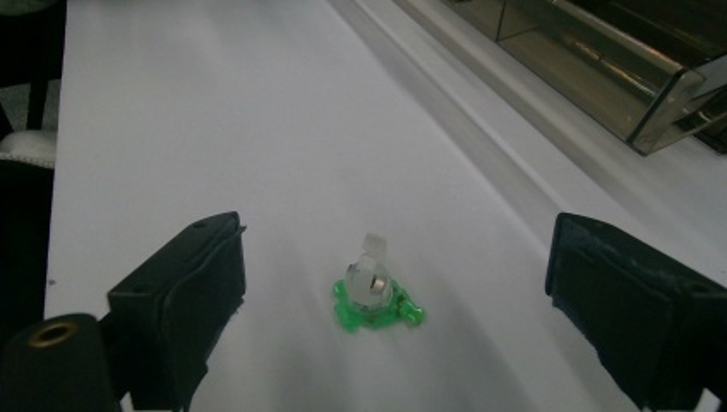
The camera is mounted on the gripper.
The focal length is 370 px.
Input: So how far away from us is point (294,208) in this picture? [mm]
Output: Depth: 147 mm.
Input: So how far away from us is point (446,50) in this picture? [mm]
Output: Depth: 218 mm.
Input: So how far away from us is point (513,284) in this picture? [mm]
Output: Depth: 128 mm.
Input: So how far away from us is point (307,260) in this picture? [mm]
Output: Depth: 133 mm.
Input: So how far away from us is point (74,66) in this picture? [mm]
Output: Depth: 206 mm.
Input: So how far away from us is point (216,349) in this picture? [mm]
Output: Depth: 113 mm.
